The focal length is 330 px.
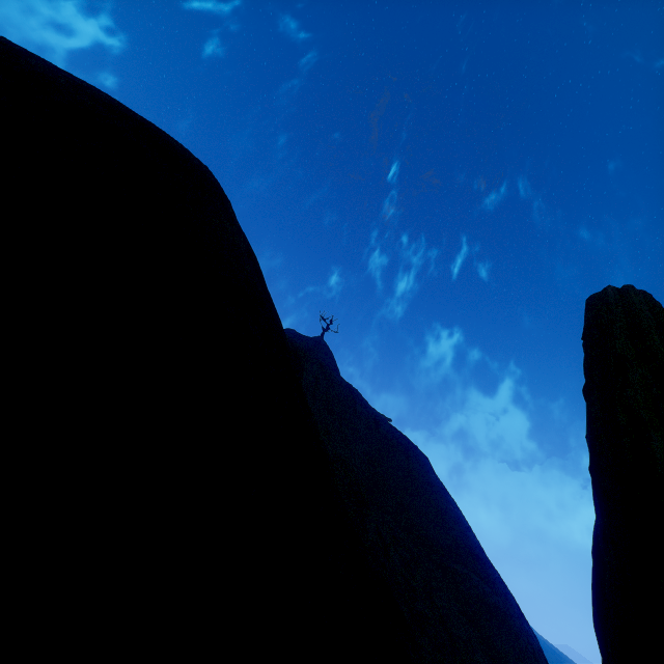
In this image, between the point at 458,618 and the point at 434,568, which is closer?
the point at 458,618

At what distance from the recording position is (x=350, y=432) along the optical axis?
16.3 meters

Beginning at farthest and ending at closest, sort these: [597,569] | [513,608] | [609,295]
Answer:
[513,608]
[597,569]
[609,295]

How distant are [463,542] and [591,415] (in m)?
19.9

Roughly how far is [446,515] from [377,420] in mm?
6161

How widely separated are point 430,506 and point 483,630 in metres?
5.91

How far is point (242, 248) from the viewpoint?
320 cm

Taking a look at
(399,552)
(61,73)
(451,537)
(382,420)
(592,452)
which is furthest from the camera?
(382,420)

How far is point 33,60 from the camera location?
7.29 ft

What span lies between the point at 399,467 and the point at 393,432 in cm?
263

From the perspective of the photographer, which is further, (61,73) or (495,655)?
(495,655)

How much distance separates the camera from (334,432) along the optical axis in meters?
14.8

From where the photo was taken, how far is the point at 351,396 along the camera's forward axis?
18375mm

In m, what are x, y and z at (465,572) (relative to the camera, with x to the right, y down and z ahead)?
(5.56, 10.02, 13.84)

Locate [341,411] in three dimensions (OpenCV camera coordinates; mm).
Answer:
(487, 3918, 16391)

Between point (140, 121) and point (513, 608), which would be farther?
point (513, 608)

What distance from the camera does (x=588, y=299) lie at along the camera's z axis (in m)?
1.51

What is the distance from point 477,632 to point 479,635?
94 millimetres

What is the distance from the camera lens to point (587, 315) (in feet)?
4.69

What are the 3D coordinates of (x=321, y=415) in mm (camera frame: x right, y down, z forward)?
(-461, 3536, 14055)

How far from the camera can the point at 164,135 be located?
9.43 ft

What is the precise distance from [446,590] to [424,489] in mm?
6621

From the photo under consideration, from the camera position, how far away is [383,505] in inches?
631
